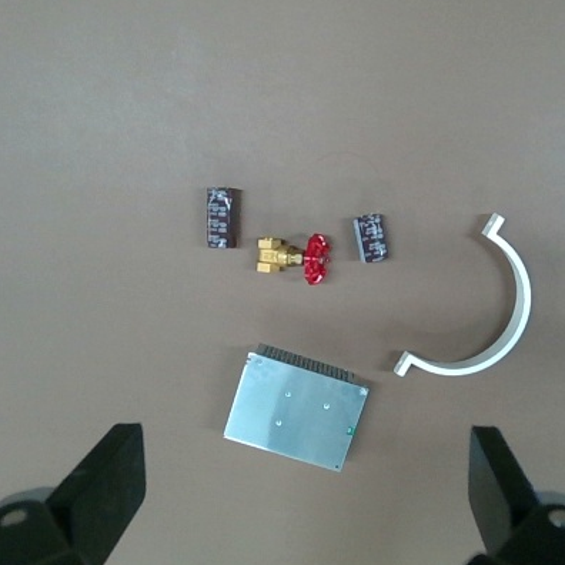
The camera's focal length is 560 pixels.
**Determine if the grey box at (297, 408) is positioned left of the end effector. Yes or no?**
Yes.

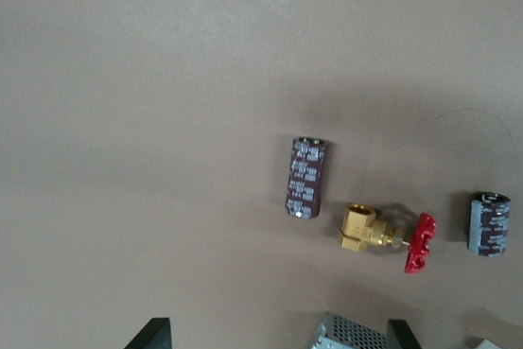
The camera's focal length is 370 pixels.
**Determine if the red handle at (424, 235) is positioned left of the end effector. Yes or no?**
No.

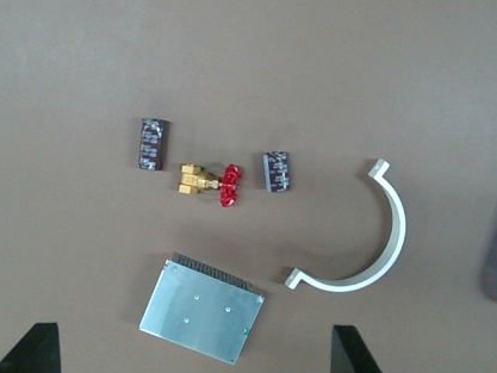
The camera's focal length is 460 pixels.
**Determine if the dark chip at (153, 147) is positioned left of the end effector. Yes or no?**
Yes.

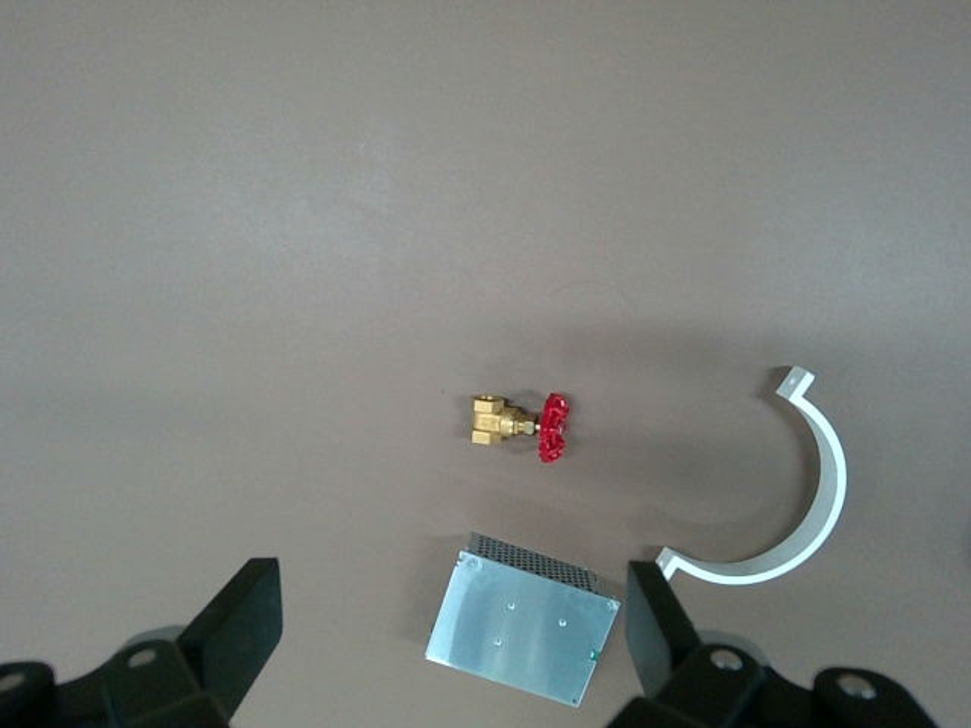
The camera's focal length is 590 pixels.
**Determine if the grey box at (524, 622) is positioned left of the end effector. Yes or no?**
No.

